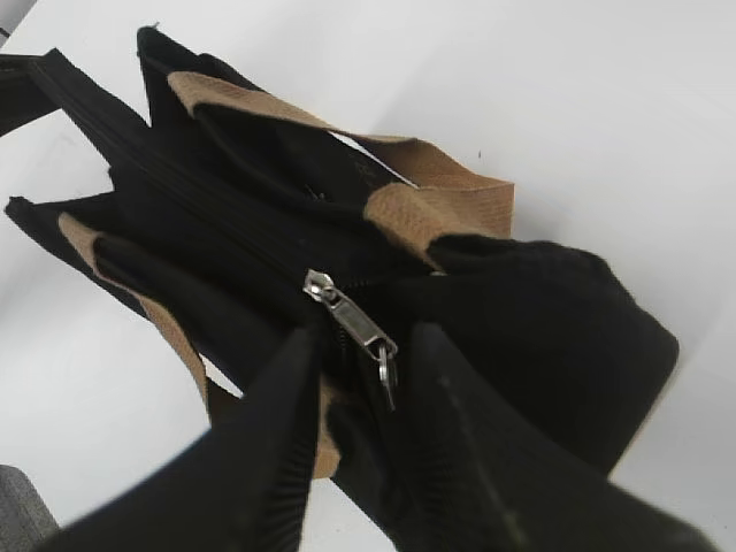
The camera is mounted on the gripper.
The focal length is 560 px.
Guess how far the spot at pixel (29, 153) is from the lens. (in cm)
about 54.6cm
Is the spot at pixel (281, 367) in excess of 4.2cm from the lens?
yes
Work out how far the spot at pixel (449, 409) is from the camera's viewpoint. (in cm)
about 8.6cm
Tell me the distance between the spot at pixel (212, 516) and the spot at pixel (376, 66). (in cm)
about 38.2cm
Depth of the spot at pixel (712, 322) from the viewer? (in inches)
about 11.7in
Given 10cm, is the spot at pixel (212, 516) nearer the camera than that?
yes
